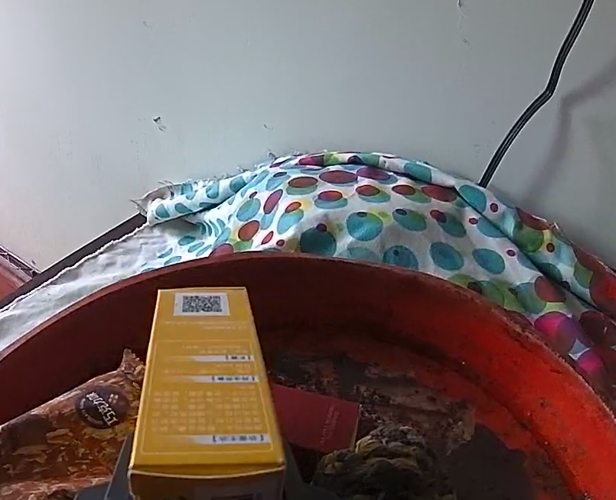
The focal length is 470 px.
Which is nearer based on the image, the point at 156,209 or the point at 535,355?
the point at 535,355

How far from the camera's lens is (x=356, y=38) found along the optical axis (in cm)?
41.3

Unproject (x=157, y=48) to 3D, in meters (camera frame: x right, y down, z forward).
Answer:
(-0.177, -0.263, 0.541)

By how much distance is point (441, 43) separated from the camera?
0.372 metres

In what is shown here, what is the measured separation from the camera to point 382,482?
0.136 m

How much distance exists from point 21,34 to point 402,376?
2.759 ft

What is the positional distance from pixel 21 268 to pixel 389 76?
47.86 inches

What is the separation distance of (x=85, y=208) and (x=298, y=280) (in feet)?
2.325

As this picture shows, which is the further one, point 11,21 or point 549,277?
point 11,21

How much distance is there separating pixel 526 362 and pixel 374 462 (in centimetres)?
12.9

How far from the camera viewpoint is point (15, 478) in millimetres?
122

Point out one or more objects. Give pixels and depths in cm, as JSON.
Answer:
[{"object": "yellow medicine box", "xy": [206, 407], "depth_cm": 9.1}, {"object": "brown snack packet", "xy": [30, 468], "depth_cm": 12.7}]

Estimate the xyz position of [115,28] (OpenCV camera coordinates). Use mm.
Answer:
(-244, -315, 560)

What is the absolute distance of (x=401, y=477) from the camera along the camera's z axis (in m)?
0.136

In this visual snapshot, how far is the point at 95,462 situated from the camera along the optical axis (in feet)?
0.451

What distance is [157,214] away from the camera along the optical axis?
604 millimetres

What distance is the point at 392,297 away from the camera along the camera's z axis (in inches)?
10.28

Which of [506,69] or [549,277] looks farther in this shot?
[506,69]
